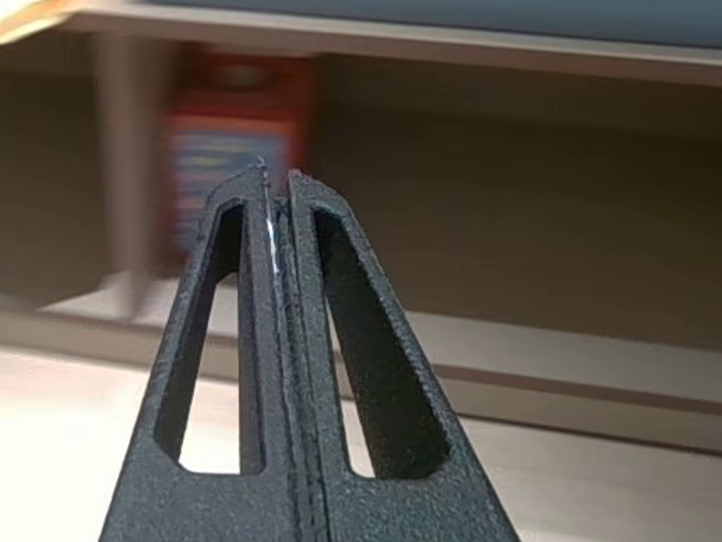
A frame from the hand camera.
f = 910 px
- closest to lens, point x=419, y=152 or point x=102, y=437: point x=102, y=437
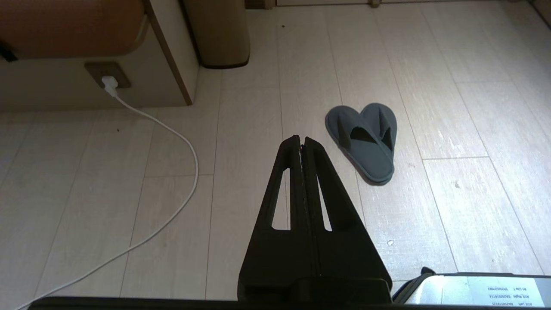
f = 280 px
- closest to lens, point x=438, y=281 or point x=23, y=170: point x=438, y=281
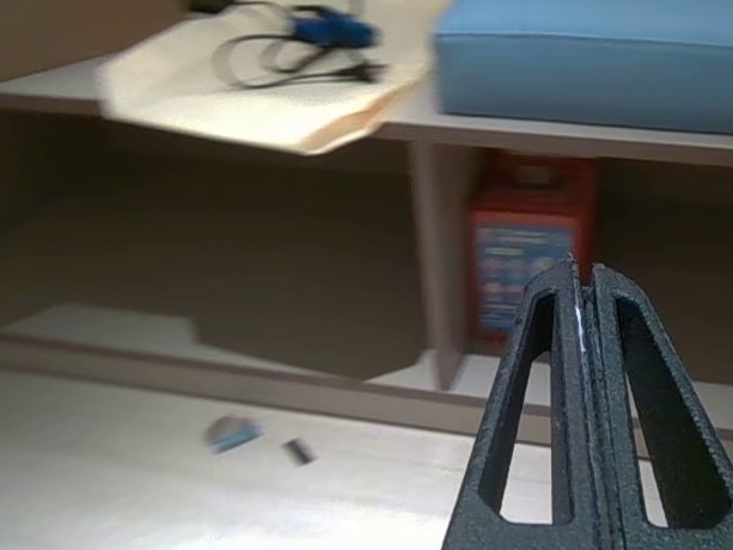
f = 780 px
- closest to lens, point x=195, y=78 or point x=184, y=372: point x=195, y=78
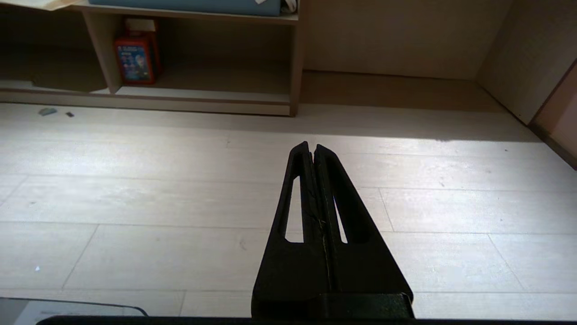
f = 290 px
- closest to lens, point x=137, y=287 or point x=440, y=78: point x=137, y=287
